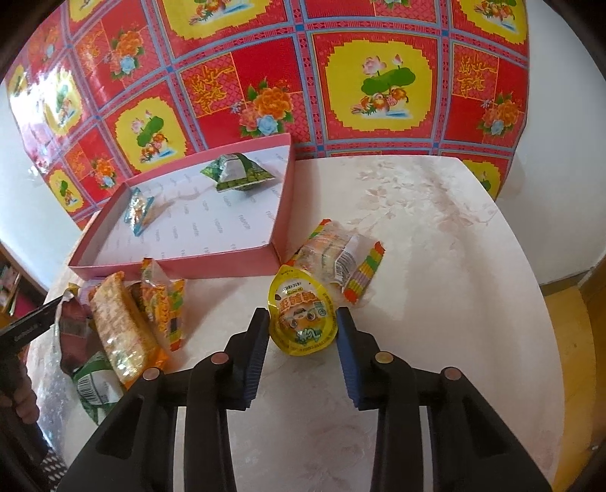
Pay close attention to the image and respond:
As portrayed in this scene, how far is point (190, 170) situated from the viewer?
27.5 centimetres

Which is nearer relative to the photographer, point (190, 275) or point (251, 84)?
point (190, 275)

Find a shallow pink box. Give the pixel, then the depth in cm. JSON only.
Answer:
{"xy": [178, 265], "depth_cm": 15.3}

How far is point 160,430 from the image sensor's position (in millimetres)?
45

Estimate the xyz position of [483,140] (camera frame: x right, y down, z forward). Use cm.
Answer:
(23.4, -14.7, 20.9)

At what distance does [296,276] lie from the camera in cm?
12.4

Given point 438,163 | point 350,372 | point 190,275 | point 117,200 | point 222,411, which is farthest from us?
point 117,200

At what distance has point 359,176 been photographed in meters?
0.22

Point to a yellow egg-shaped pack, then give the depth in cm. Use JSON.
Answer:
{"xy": [303, 320], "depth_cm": 11.1}

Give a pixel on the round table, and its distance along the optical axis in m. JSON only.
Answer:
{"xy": [436, 246], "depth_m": 0.150}

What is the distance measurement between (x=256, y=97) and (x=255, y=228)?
148mm

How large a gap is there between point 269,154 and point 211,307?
18.9cm

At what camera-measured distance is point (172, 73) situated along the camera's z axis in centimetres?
17.0

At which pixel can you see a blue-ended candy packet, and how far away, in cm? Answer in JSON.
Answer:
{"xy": [138, 212], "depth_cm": 22.9}

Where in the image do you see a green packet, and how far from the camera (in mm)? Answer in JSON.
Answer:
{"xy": [237, 172], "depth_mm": 205}

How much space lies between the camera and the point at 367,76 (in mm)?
179

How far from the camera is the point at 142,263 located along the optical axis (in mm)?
150

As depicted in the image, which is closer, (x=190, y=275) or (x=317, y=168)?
(x=190, y=275)

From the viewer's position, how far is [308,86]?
0.20 m

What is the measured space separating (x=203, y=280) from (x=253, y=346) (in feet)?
0.34

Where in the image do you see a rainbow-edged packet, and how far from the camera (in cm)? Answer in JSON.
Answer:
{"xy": [341, 261], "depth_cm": 13.5}

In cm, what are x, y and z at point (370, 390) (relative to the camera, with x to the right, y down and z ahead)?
(2.2, 4.5, 6.5)

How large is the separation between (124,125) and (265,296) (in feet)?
1.00
